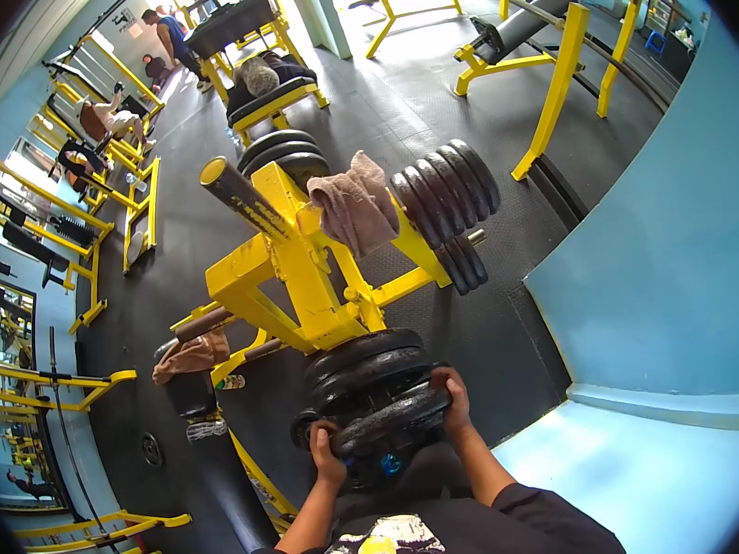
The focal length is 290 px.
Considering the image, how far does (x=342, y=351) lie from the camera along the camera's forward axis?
45.8 cm

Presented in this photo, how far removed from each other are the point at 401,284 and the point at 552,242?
0.957 meters

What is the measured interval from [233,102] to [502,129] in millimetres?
1789

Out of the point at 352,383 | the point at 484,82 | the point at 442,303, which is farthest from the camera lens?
the point at 484,82

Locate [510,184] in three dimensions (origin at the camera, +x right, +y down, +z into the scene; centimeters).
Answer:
(82.7, -54.2, 146.5)

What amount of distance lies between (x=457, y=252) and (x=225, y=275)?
70.9 centimetres

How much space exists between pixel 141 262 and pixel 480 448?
8.834 feet

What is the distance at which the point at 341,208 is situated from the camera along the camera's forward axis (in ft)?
1.458

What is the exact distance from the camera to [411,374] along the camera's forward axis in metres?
0.549

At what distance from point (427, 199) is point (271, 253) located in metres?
0.308

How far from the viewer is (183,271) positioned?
194.6 cm

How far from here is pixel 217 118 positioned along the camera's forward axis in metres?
2.117

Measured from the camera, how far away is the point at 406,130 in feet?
5.506

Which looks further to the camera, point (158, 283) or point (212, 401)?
point (158, 283)

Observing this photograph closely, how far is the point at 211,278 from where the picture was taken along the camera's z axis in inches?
19.38

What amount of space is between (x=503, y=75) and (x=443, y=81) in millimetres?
502

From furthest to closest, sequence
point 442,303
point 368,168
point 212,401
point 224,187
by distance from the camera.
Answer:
1. point 442,303
2. point 212,401
3. point 368,168
4. point 224,187

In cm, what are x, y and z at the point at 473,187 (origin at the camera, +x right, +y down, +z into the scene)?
(20.3, -17.7, 51.4)

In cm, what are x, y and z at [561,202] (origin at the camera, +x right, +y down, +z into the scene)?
(107.8, -42.0, 129.8)

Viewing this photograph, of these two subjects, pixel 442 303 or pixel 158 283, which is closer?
pixel 442 303

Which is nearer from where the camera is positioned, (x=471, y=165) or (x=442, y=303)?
(x=471, y=165)

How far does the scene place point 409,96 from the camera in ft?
5.853

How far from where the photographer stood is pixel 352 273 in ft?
3.886
